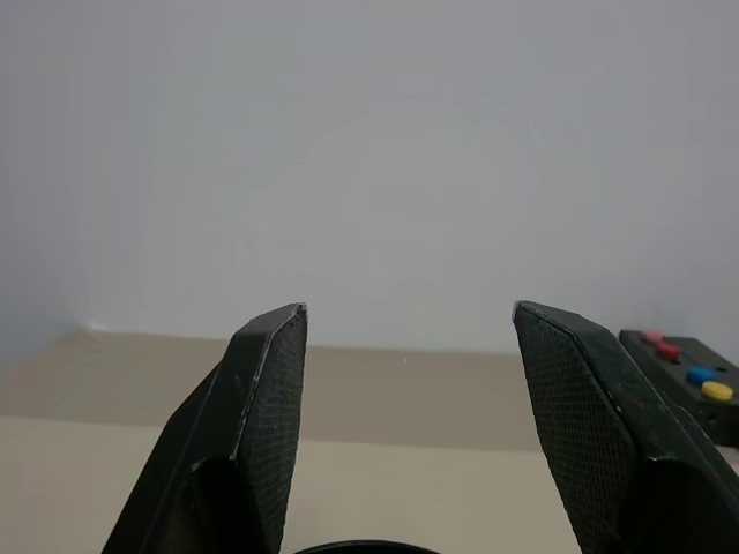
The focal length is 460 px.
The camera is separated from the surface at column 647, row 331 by twenty-one inches.
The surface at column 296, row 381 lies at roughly three inches from the camera.
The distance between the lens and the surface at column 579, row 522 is three inches.
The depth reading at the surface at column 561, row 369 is three inches.
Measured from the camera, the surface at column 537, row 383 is four inches away.
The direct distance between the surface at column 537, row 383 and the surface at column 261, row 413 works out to two inches.
